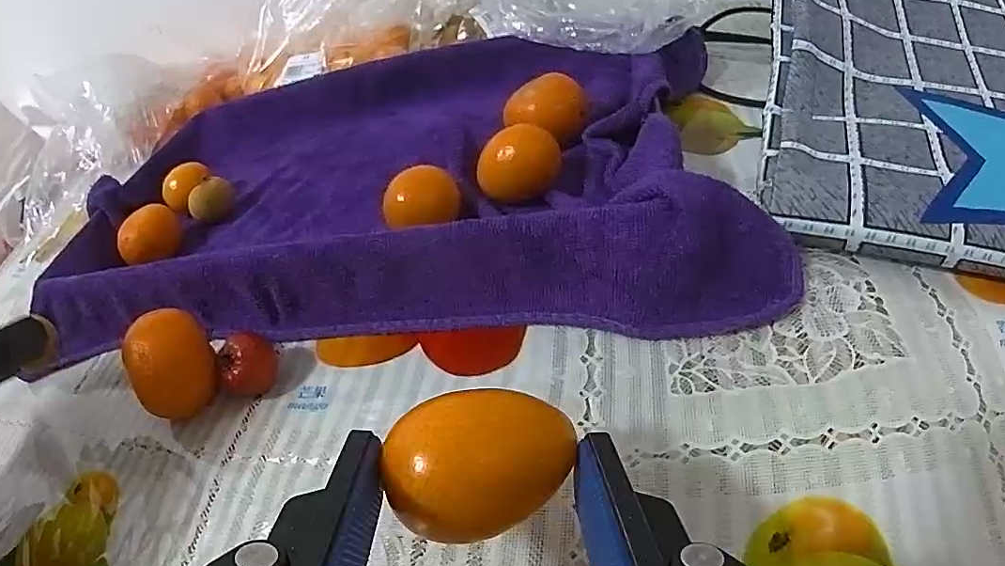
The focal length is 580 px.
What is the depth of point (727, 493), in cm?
13.4
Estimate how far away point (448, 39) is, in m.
0.378
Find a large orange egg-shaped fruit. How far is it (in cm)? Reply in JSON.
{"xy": [470, 463], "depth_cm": 10.4}
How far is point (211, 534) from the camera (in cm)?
16.2
